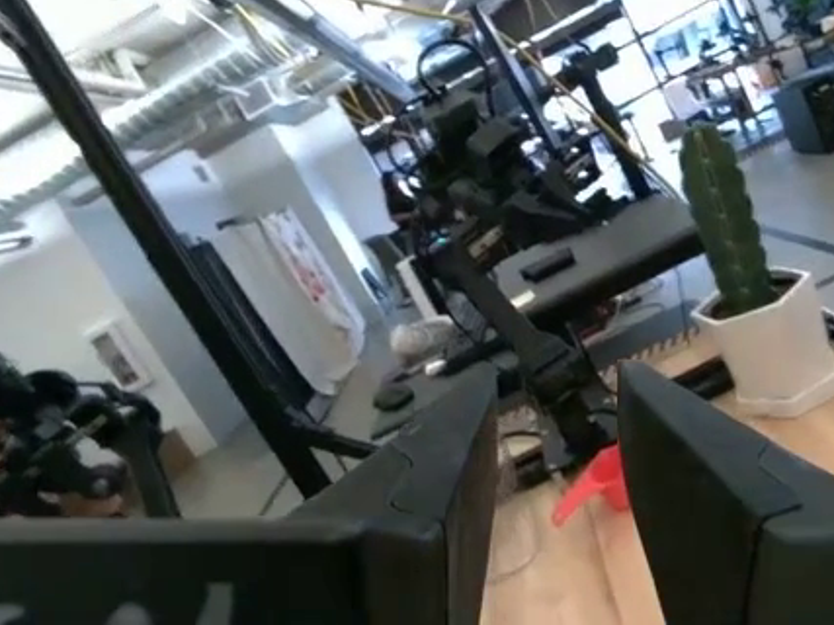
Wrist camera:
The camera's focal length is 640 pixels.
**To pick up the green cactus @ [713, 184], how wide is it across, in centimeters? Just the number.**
6.4

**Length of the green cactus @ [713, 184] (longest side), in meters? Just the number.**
0.226

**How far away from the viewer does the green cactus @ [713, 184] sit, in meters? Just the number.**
0.753

